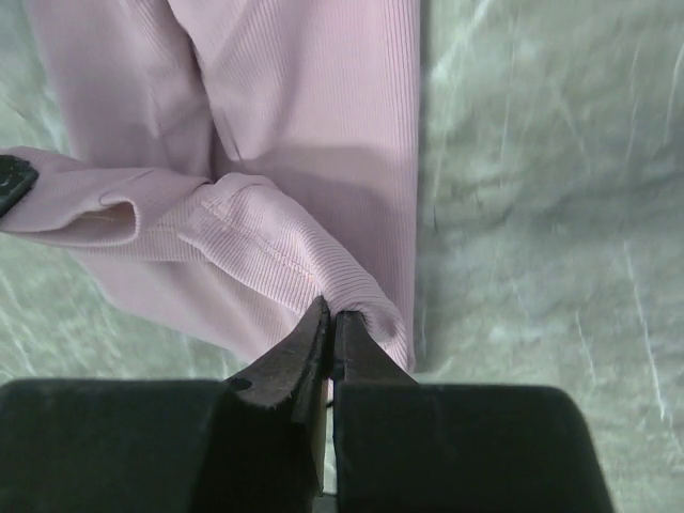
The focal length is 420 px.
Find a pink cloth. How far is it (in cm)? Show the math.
Position in the image: (238, 187)
Endpoints: (41, 176), (416, 184)
Apparent size = sqrt((416 - 41)**2 + (184 - 176)**2) = 375 px
Physical size ~ 16.8 cm
Distance = focal length * physical size / apparent size = 420 * 16.8 / 375 = 18.8 cm
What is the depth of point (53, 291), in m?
0.313
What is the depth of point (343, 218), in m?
0.191
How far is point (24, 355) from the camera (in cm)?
38.1
